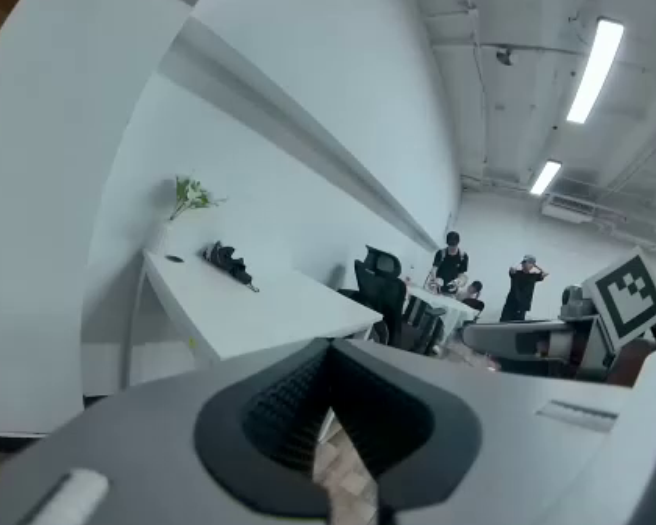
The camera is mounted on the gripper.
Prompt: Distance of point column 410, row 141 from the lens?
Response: ~1.73 metres

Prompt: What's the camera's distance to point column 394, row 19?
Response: ~1.04 metres

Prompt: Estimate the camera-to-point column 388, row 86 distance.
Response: ~1.24 metres

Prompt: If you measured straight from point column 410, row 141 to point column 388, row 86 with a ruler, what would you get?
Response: ~0.59 metres

